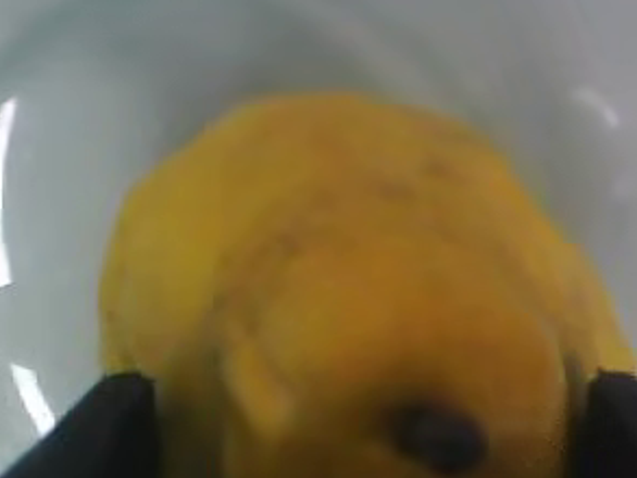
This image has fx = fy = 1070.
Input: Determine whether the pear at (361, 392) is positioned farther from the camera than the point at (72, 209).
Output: No
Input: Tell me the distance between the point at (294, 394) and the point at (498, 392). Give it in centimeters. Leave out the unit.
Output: 2.0
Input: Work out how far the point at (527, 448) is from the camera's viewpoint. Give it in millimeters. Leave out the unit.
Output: 105
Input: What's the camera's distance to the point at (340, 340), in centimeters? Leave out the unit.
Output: 10.5
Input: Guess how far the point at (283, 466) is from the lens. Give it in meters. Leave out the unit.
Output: 0.105
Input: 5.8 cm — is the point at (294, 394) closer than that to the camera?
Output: No
